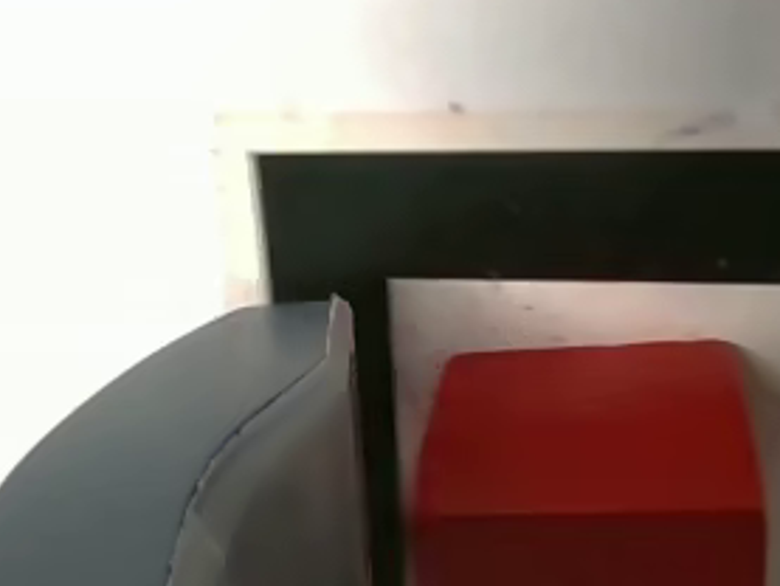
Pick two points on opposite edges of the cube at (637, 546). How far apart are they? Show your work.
True span ≈ 3.9 cm
Edge pixels: (412, 556), (764, 541)
Span in pixels = √((764 - 412)² + (556 - 541)²) = 352 px
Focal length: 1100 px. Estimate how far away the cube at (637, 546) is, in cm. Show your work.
Depth = focal length · true span / span in pixels = 1100 · 3.9 / 352 = 12.2 cm
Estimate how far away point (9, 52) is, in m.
0.148
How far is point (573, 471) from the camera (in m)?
0.128
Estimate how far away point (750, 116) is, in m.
0.134
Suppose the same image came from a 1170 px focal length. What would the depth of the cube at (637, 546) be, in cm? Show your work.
Depth = focal length · true span / span in pixels = 1170 · 3.9 / 352 = 13.0 cm
